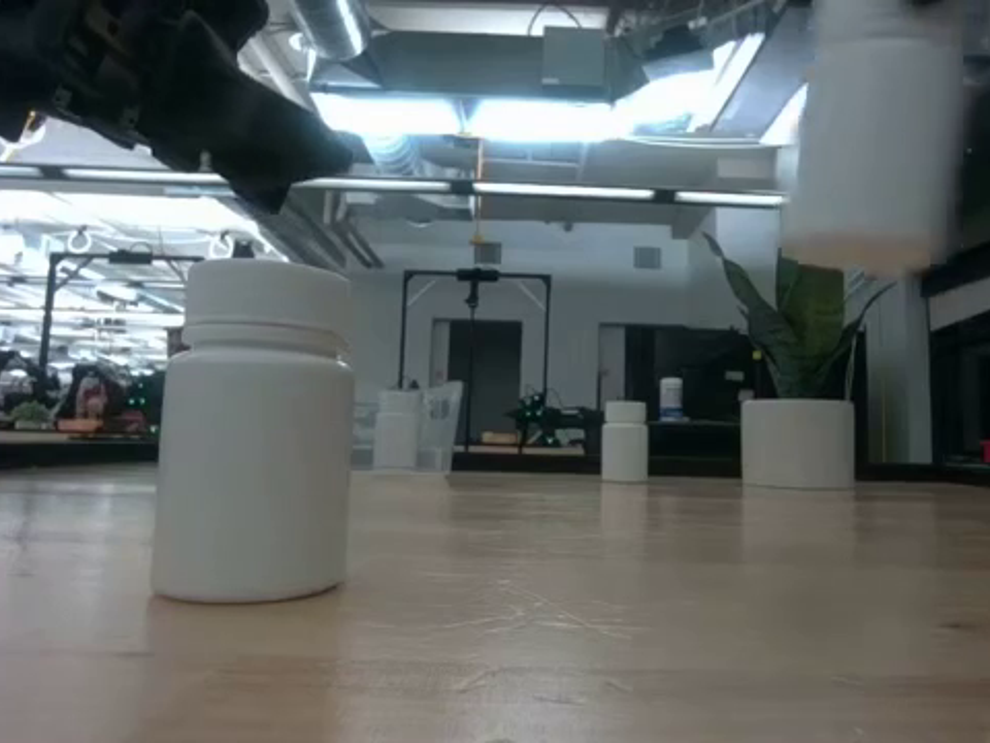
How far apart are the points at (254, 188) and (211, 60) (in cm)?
8.2
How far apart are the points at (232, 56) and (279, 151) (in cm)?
8.2
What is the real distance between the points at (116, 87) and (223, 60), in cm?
6.3
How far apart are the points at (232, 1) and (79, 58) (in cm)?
10.5
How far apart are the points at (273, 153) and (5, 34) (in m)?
0.143
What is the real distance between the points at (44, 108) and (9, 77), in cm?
2.0
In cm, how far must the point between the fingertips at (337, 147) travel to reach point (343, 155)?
1.5
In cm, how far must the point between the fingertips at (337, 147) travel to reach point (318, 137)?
1.9
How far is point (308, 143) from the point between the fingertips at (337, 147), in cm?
1.9
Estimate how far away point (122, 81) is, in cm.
34.0
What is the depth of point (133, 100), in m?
0.342
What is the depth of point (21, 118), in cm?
39.4
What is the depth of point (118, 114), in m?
0.349
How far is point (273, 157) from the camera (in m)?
0.378
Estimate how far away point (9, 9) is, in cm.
35.7
